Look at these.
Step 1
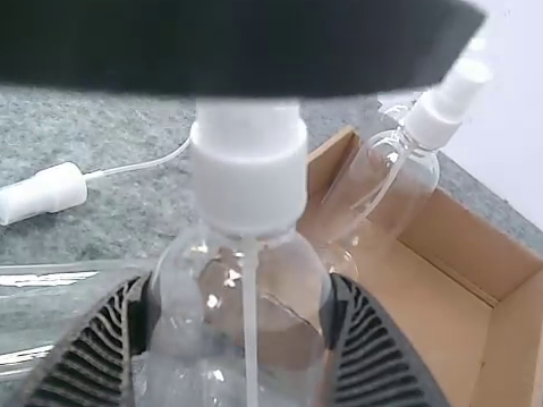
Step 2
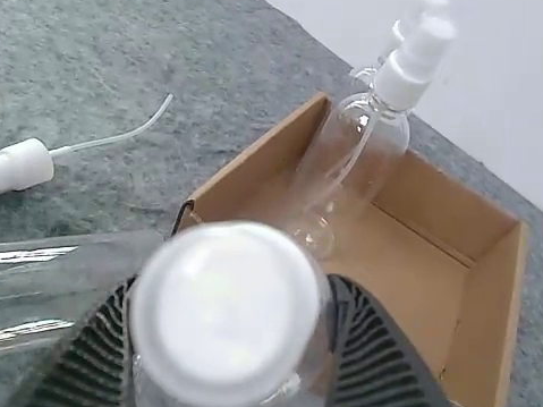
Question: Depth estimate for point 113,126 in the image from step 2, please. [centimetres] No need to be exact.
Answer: 31

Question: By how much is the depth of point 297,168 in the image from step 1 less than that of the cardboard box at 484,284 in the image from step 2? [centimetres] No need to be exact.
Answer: 21

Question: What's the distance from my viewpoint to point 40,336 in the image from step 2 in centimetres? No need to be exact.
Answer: 21

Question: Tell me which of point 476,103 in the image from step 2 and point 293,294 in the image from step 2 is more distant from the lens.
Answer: point 476,103 in the image from step 2

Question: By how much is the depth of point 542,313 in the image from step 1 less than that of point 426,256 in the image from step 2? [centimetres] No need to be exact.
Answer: 6

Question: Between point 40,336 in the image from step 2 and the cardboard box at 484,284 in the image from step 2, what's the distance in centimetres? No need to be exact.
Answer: 24

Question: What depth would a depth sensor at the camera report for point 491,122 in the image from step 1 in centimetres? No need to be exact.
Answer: 45

